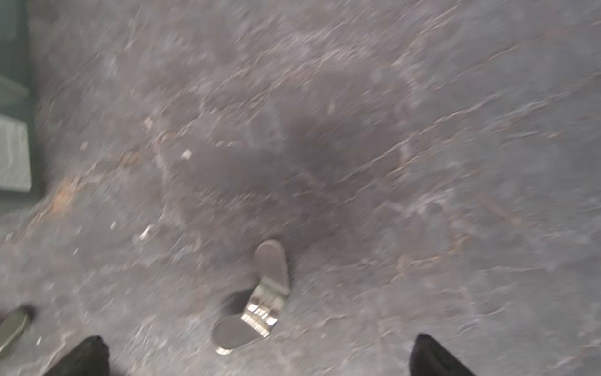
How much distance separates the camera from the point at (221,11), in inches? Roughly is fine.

~7 in

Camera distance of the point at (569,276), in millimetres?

~179 mm

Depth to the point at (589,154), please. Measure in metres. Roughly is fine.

~0.19 m

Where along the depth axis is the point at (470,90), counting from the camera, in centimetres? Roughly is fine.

~19 cm

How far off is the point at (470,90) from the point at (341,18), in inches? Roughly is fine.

~3 in

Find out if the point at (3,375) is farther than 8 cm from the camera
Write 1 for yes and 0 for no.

1

